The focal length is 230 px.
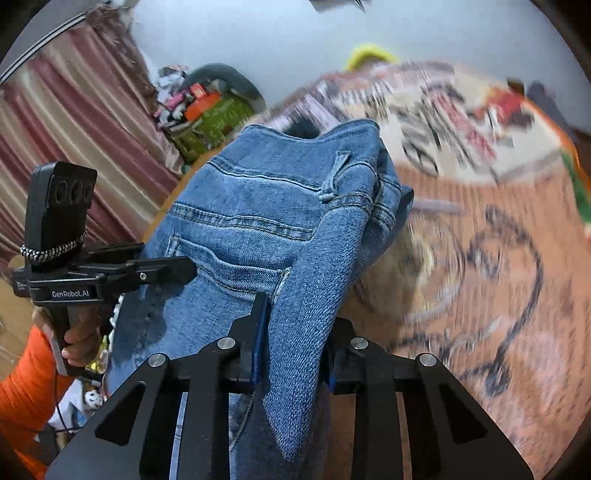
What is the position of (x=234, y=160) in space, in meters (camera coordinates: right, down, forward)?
(-0.050, -0.077, 0.195)

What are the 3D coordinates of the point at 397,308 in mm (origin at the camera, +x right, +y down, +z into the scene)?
(101, 60, 189)

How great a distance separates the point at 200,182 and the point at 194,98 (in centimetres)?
159.4

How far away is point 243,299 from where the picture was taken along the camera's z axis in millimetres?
139

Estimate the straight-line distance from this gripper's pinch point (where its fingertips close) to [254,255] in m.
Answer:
0.039

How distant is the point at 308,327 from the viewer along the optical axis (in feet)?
0.283

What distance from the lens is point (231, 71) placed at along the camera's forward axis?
4.104 ft

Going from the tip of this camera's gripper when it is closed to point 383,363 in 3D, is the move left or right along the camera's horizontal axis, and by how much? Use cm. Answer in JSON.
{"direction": "right", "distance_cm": 3.1}

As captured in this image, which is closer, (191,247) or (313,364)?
(313,364)

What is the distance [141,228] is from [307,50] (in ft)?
5.586

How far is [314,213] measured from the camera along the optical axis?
0.140 m

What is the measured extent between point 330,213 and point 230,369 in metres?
0.085

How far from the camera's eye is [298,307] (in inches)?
3.66

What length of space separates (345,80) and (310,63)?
914 mm

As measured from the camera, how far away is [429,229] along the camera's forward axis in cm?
22.6

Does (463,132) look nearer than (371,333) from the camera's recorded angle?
No

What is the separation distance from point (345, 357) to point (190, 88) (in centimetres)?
182.5

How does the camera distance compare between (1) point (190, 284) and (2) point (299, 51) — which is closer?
(1) point (190, 284)

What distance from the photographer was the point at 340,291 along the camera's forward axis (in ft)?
0.292

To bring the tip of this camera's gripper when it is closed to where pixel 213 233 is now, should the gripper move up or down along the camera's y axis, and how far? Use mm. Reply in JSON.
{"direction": "up", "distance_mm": 44}

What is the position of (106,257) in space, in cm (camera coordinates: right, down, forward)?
(-17.7, 1.3, 16.8)

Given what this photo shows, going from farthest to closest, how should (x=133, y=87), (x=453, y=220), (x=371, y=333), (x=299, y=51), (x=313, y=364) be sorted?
(x=133, y=87) > (x=299, y=51) > (x=453, y=220) > (x=371, y=333) > (x=313, y=364)

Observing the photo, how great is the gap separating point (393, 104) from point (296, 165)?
43.5 centimetres

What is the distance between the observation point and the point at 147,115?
4.748ft

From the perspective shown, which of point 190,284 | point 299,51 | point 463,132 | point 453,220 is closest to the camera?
point 190,284

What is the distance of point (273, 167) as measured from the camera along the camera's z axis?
0.176 metres

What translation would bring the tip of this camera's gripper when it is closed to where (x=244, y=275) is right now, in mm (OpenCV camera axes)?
(-30, -17, 13)
